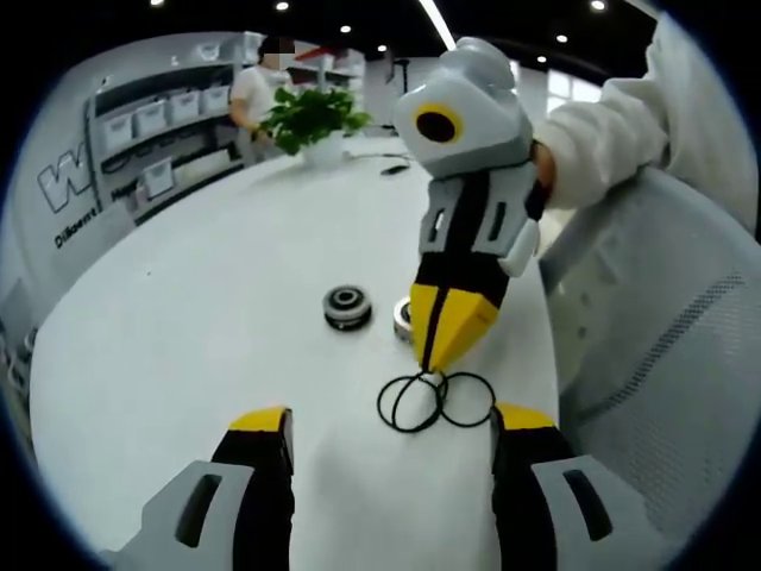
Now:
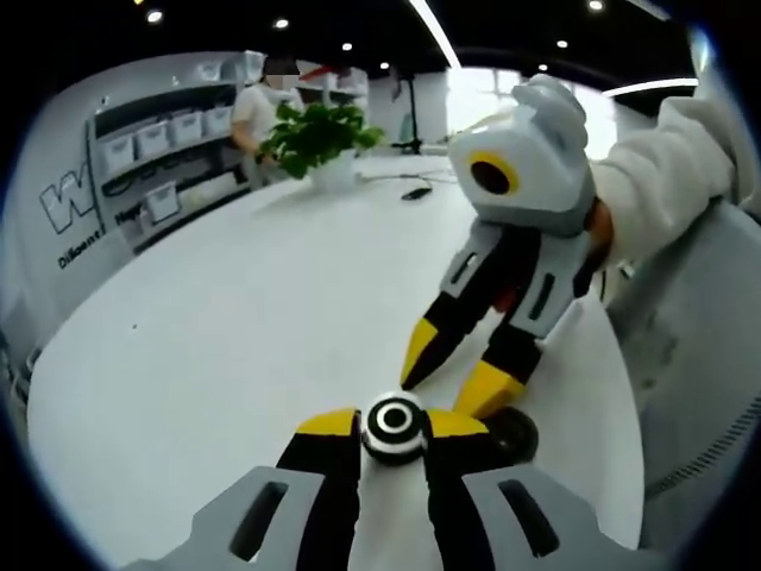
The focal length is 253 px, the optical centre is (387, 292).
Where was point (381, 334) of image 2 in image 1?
[346, 261]
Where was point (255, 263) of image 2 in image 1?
[254, 221]
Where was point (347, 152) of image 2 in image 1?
[337, 133]
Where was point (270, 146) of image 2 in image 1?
[267, 126]
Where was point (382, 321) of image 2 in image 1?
[348, 254]
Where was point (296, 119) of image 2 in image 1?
[292, 102]
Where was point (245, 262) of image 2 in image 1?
[246, 221]
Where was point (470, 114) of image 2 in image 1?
hidden
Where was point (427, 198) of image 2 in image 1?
[405, 173]
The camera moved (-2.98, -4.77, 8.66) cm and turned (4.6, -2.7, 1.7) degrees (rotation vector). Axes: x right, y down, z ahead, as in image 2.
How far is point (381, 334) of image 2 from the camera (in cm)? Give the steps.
Match in image 1: (346, 261)
Lens distortion: small
Without the rotation = (346, 261) rotated by (-4.6, 2.7, -1.7) degrees = (358, 283)
Disparity in y = 283 - 334 = -51 px
Pixels from centre = 283 - 292 = -9 px
Depth = (focal length × move down - pixels from centre × move ahead) / disparity = (253 × (-4.77) - (-9) × 8.66) / (-51) = (-1206.81 - (-77.94)) / (-51) = -1128.87 / (-51) = 22.1 cm
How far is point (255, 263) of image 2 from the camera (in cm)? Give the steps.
Match in image 1: (254, 221)
Lens distortion: too large to triangulate
Depth by eye ≈ 35.5 cm
